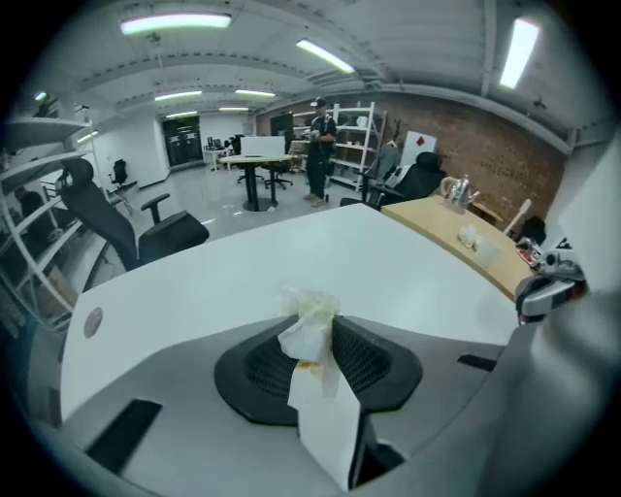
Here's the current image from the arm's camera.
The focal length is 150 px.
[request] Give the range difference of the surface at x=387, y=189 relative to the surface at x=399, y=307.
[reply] approx. 0.68 m
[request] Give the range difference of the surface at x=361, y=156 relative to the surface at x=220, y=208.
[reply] approx. 1.20 m
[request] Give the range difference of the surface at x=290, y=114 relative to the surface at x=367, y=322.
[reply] approx. 2.74 m
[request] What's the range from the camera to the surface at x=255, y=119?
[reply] approx. 4.83 m
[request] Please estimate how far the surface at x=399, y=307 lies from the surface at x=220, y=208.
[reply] approx. 2.63 m
